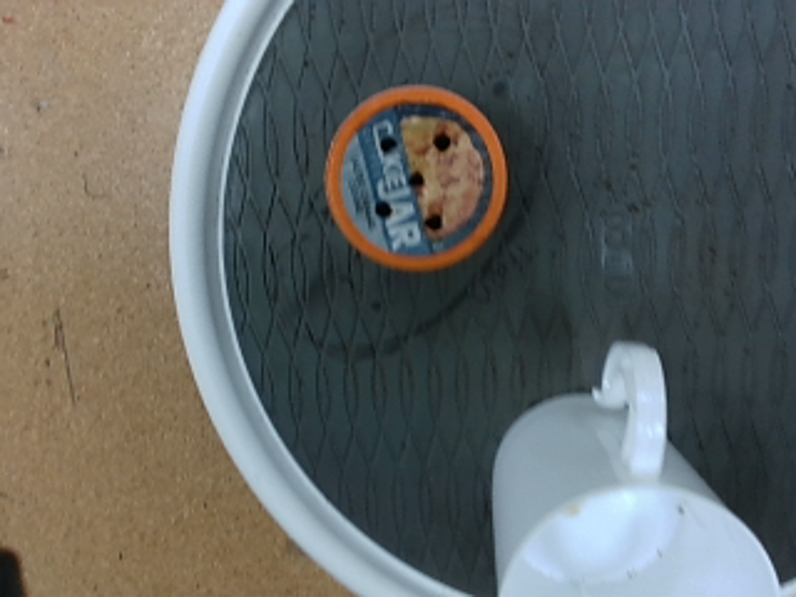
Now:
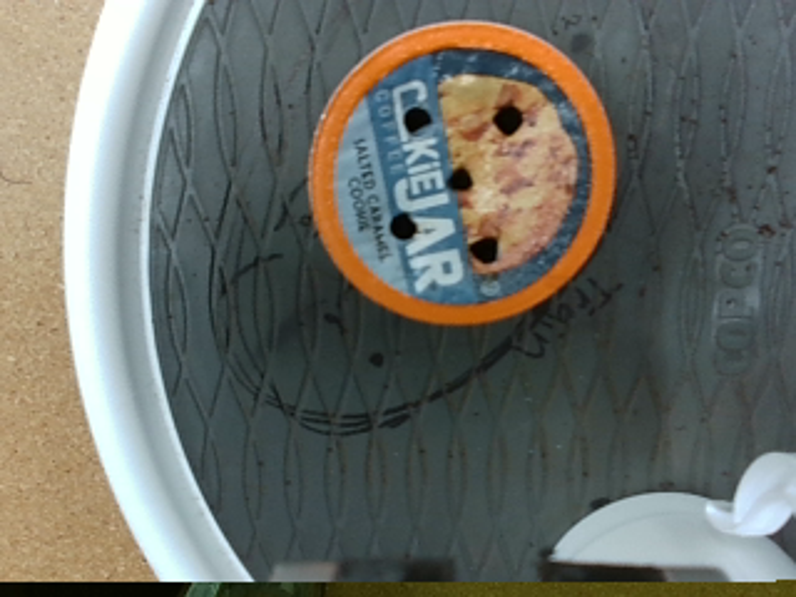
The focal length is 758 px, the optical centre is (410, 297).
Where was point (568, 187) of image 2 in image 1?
[479, 182]
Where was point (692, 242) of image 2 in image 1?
[585, 218]
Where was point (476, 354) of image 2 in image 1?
[443, 300]
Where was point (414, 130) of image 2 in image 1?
[386, 150]
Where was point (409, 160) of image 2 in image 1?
[384, 168]
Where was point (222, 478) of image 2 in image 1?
[273, 392]
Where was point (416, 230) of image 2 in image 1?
[391, 210]
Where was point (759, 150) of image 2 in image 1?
[624, 154]
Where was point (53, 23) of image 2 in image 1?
[126, 70]
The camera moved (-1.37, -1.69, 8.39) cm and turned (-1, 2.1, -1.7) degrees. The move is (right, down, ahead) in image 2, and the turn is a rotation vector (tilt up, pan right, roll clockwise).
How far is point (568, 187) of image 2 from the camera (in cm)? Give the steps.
Same point in image 1: (479, 182)
Lens distortion: small
Corrected for the turn = (479, 182) rotated by (1, -2.1, 1.7) degrees = (455, 170)
Disparity in x = 455 - 568 = -113 px
Pixels from centre = 455 - 410 = 45 px
Depth = (focal length * move right - pixels from centre * move ahead) / disparity = (758 * (-1.37) - 45 * 8.39) / (-113) = (-1038.46 - 377.55) / (-113) = -1416.01 / (-113) = 12.5 cm
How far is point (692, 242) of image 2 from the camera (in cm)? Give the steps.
Same point in image 1: (585, 218)
Lens distortion: small
Corrected for the turn = (585, 218) rotated by (1, -2.1, 1.7) degrees = (559, 210)
Disparity in x = 559 - 692 = -133 px
Pixels from centre = 559 - 410 = 149 px
Depth = (focal length * move right - pixels from centre * move ahead) / disparity = (758 * (-1.37) - 149 * 8.39) / (-133) = (-1038.46 - 1250.11) / (-133) = -2288.57 / (-133) = 17.2 cm
